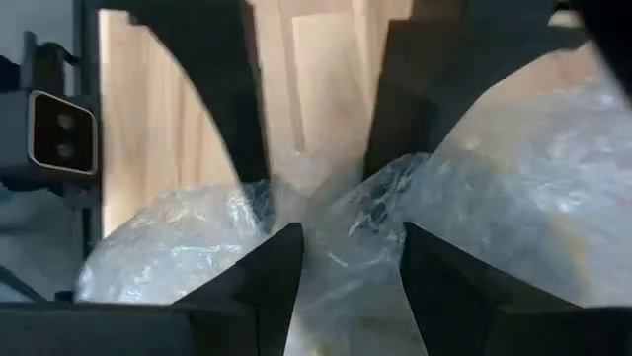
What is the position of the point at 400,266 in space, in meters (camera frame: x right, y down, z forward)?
(0.026, 0.027, 0.101)

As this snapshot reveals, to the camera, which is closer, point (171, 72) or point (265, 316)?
point (265, 316)

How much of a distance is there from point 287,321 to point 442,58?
0.072 meters

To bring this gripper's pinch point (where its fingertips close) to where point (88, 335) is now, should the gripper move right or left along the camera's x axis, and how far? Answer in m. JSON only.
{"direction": "left", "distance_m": 0.036}

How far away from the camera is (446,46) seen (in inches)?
2.49

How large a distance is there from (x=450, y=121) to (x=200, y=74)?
0.056m

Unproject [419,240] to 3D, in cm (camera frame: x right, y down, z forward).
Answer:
(2.8, 1.7, 8.9)

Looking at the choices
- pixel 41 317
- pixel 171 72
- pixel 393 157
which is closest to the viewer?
pixel 41 317

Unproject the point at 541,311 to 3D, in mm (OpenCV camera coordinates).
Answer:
(33, 20, 47)

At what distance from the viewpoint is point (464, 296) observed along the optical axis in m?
0.066

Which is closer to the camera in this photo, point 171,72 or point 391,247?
point 391,247

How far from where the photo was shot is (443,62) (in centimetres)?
6.5

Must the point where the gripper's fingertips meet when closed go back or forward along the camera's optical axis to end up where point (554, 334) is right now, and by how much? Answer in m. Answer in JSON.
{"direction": "back", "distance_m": 0.065}

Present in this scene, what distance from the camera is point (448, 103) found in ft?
0.232

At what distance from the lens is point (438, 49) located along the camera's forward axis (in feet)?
0.209

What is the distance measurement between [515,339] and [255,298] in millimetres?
45

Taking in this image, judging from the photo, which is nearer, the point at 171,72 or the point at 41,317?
the point at 41,317

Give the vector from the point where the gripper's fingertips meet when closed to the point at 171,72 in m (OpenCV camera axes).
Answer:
(-0.089, -0.076, 0.063)

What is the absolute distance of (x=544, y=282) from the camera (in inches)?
4.40

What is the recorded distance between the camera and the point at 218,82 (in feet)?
0.210

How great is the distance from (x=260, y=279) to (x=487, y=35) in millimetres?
66

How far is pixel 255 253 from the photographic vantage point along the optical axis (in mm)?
79

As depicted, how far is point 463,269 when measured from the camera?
0.071 m

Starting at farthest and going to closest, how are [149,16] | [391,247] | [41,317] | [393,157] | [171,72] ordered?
[171,72]
[391,247]
[393,157]
[149,16]
[41,317]

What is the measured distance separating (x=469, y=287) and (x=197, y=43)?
7.0 cm

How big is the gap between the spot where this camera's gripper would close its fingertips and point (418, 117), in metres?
0.051
